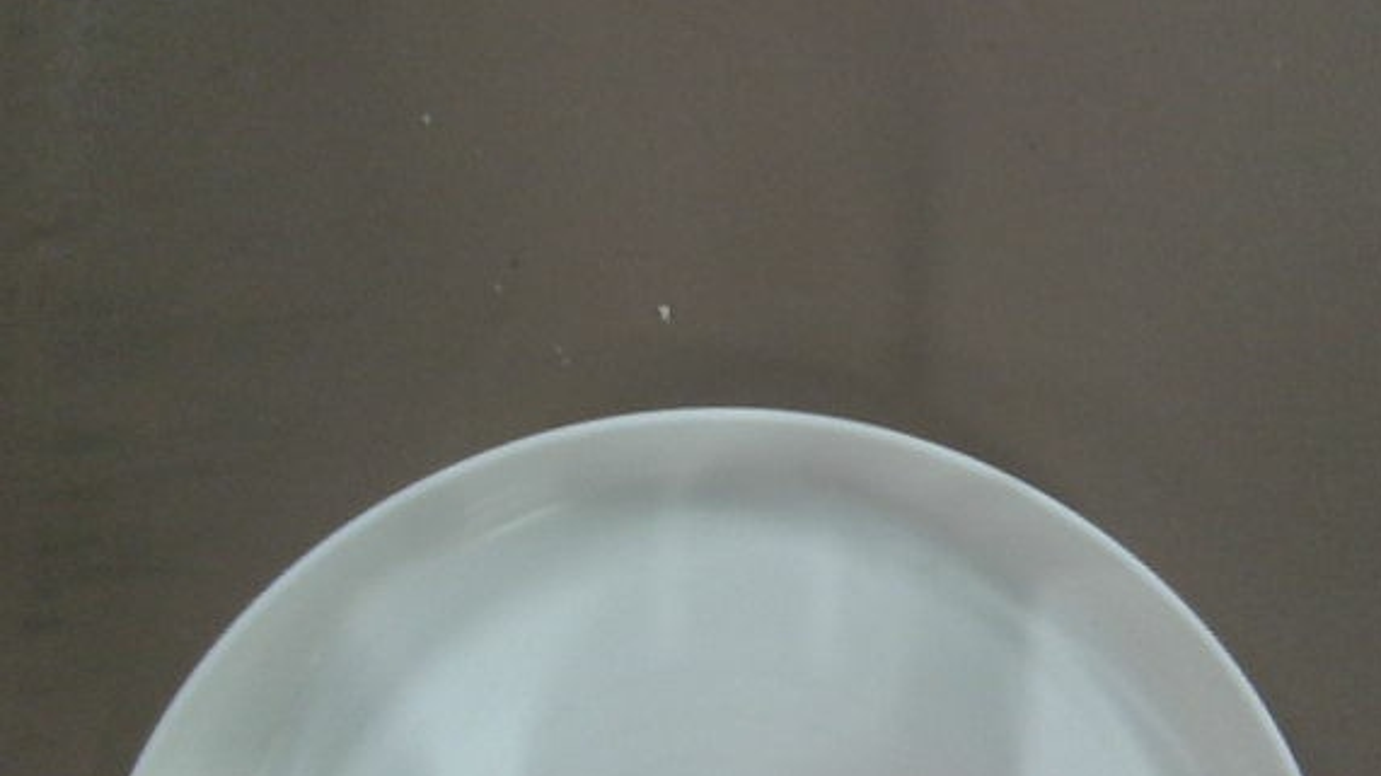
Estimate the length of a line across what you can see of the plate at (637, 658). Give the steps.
Actual size ≈ 15.9 cm
Edges: (155, 733), (1278, 733)
Size in pixels = 1278 - 155 = 1123 px
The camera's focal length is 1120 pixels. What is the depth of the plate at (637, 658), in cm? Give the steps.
Distance = focal length · actual size / size in pixels = 1120 · 15.9 / 1123 = 15.9 cm
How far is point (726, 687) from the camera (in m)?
0.176
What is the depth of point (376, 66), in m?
0.180
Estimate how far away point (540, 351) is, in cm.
18.0
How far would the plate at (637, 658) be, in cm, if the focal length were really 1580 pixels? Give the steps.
Distance = focal length · actual size / size in pixels = 1580 · 15.9 / 1123 = 22.4 cm
